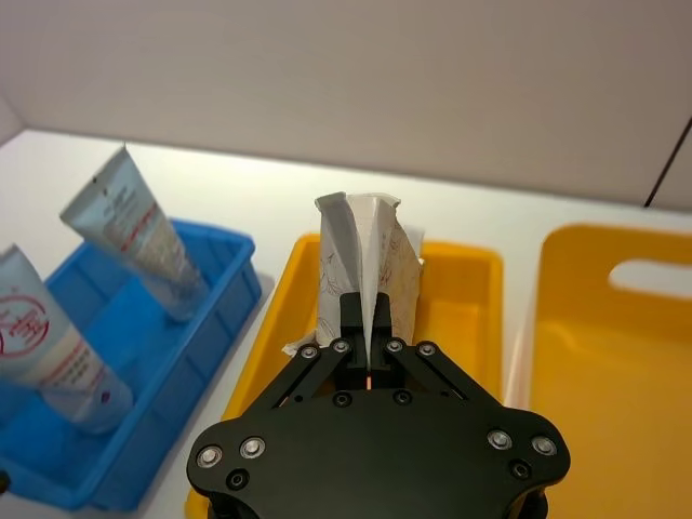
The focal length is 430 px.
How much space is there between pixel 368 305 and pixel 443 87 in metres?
0.368

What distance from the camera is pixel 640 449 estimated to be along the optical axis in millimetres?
318

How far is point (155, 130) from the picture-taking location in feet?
2.181

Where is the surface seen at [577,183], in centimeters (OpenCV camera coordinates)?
(26.4, -8.6, 48.4)

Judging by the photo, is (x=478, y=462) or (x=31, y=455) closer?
(x=478, y=462)

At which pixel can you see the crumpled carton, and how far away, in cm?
(362, 254), 16.7 cm

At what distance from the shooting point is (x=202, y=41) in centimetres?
51.2

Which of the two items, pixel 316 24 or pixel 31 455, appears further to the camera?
pixel 316 24

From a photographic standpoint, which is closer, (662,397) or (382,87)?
(662,397)

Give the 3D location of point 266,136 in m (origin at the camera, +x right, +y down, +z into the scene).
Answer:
(-0.115, -0.172, 0.599)

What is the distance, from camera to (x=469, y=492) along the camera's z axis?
0.098 m

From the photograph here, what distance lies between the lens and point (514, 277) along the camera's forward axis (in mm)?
442

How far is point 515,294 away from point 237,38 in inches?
16.75

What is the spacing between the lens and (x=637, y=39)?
35.9cm

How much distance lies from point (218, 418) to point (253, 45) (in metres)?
0.411

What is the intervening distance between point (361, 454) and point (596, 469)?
0.964ft

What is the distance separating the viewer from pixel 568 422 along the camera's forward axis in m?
0.335

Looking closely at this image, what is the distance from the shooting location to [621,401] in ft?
1.122
